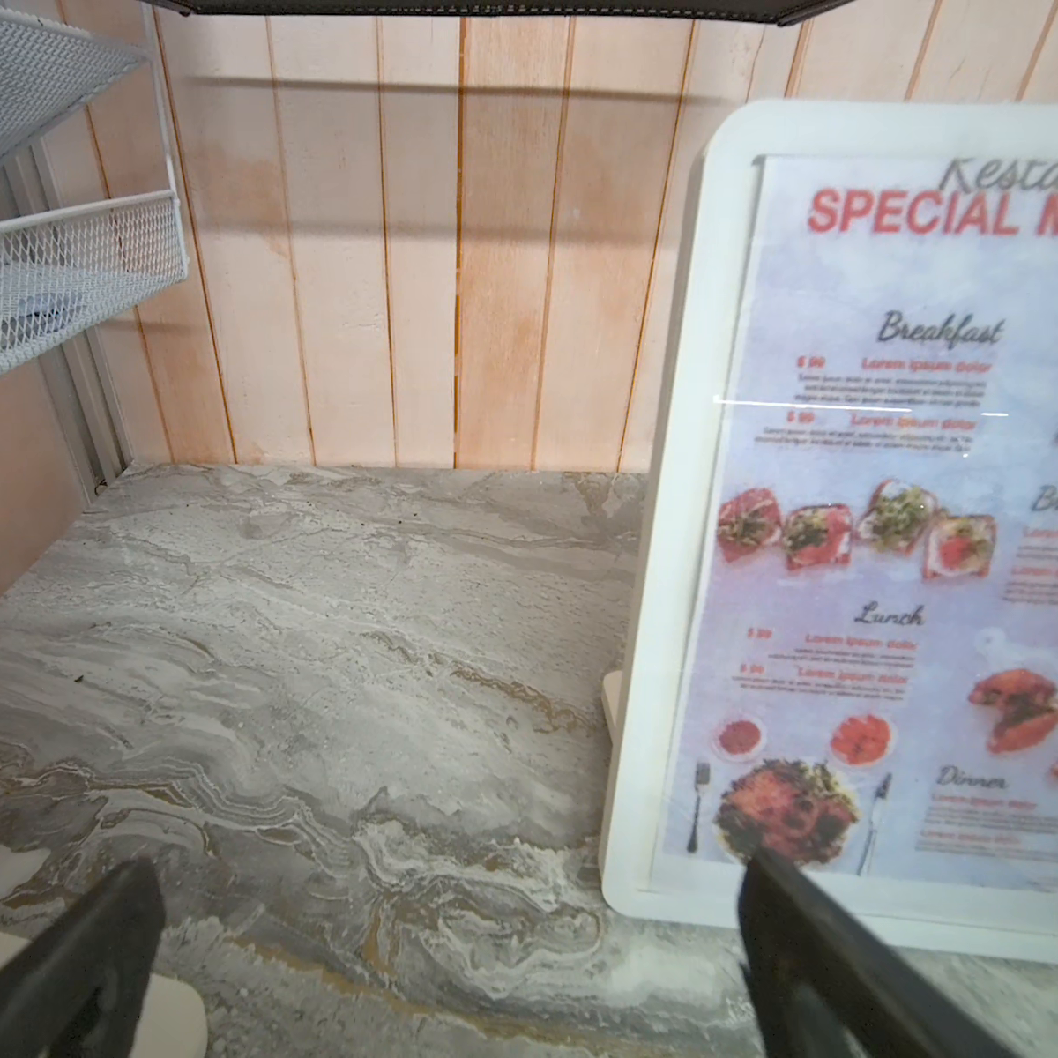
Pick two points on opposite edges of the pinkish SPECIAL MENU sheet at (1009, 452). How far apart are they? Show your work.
Real size ≈ 18.2 cm
Edge pixels: (952, 883), (1049, 159)
Size in the image = √((1049 − 952)² + (883 − 159)²) = 730 px
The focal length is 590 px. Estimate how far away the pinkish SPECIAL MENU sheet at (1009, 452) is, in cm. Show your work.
Distance from the camera = focal length × real size / size in the image = 590 × 18.2 / 730 = 14.7 cm
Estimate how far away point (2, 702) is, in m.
0.27
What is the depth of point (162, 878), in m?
0.21
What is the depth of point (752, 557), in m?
0.16
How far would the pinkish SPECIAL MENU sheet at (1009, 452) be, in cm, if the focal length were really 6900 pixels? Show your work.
Distance from the camera = focal length × real size / size in the image = 6900 × 18.2 / 730 = 172.0 cm
